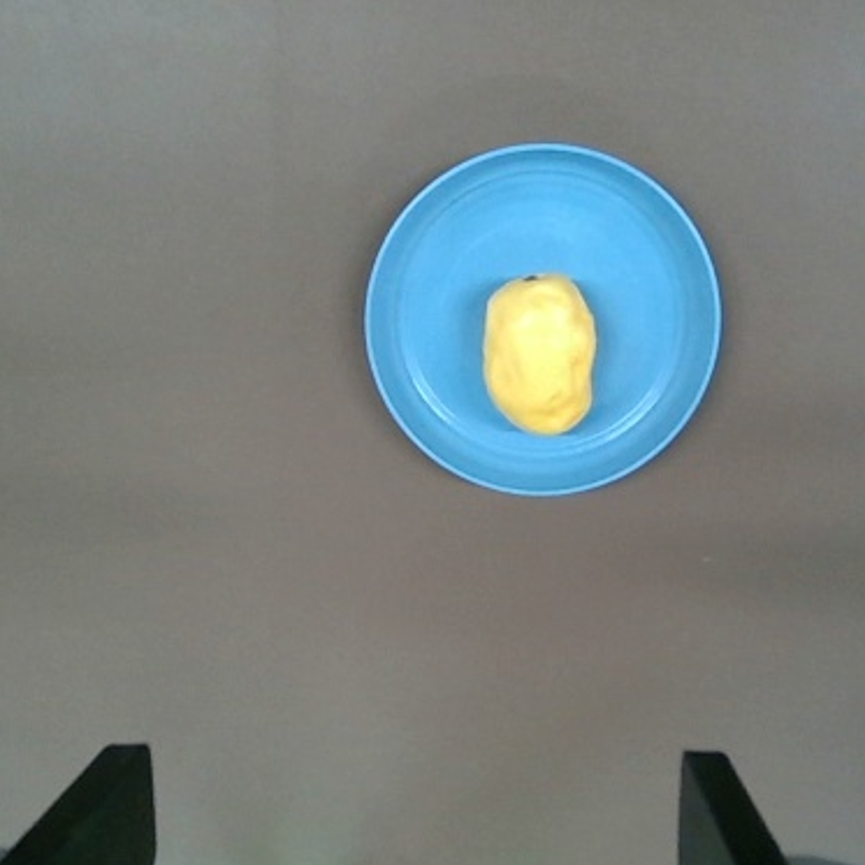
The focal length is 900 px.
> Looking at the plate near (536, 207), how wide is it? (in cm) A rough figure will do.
20 centimeters
